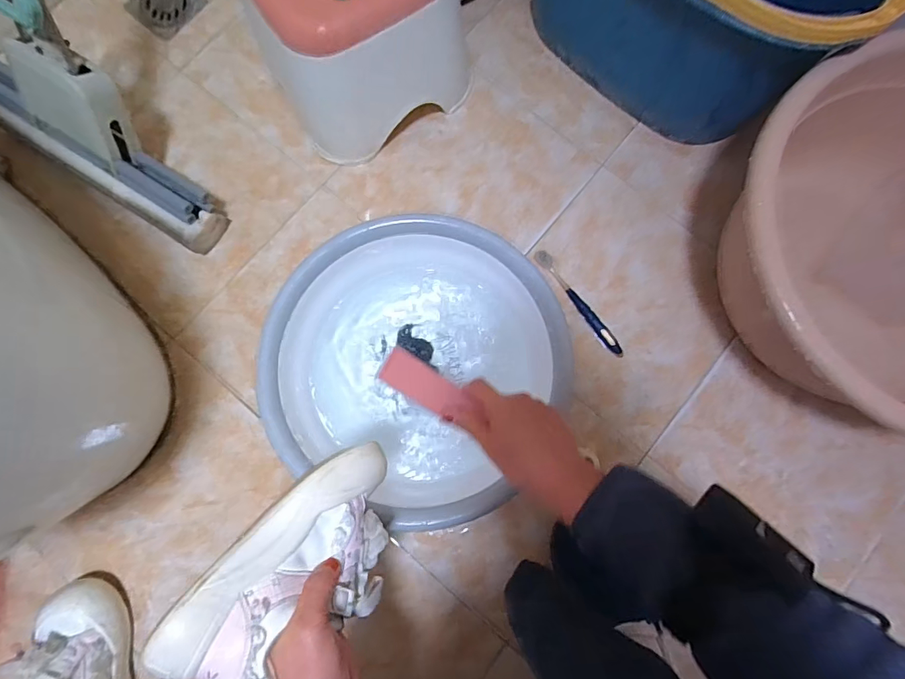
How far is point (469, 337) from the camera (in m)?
0.493
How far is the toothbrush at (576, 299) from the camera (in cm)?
63.5
